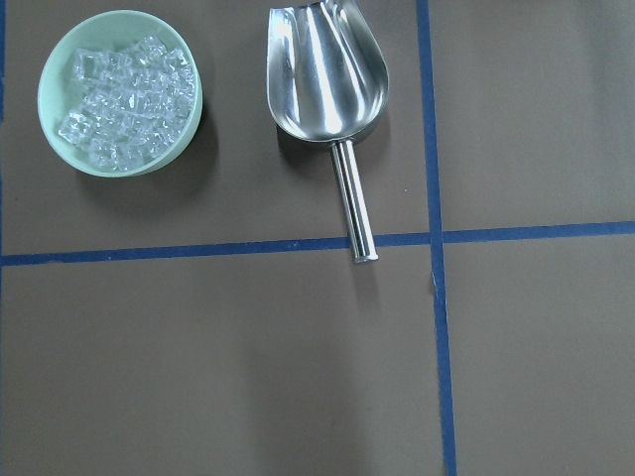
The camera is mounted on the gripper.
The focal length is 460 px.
What's the depth to the spot at pixel <499, 334>? Roughly is fine.
Answer:
37 cm
So how far away from us is the spot at pixel <83, 307> in this picture? Roughly is fine.
Answer:
41 cm
what depth is the spot at pixel <7, 173> at
Roughly is fine.
Answer:
43 cm
